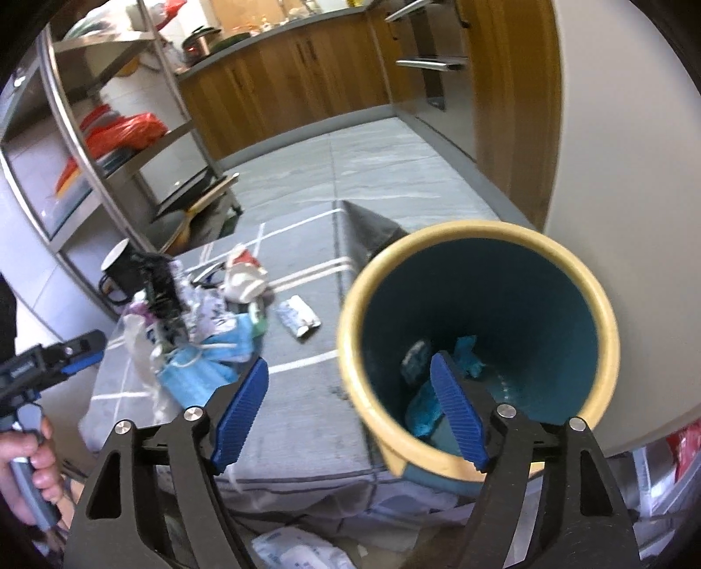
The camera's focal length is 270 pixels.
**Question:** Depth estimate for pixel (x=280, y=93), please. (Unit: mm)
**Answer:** 1243

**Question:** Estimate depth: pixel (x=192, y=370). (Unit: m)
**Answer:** 0.216

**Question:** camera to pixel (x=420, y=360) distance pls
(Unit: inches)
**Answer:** 15.0

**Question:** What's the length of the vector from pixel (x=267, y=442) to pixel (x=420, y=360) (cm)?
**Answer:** 25.1

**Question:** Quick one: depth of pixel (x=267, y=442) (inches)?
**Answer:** 8.1

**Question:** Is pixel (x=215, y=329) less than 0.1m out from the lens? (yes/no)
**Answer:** no

